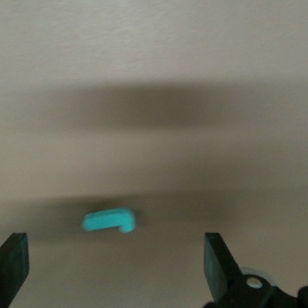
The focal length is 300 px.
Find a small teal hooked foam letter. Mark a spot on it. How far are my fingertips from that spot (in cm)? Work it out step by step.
Where the fingertips would meet: pixel (117, 239), depth: about 16.4 cm
Small teal hooked foam letter: pixel (110, 220), depth: about 20.2 cm
Ahead = object depth - fingertip depth = 20.2 - 16.4 = 3.8 cm
Right of the fingertips: about -0.7 cm
Down from the fingertips: about 0.2 cm
Distance = sqrt(ahead^2 + right^2 + down^2) = sqrt(3.8^2 + (-0.7)^2 + 0.2^2) = 3.9 cm
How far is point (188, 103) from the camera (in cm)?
19.2
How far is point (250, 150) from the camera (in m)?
0.198
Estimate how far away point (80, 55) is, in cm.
18.6
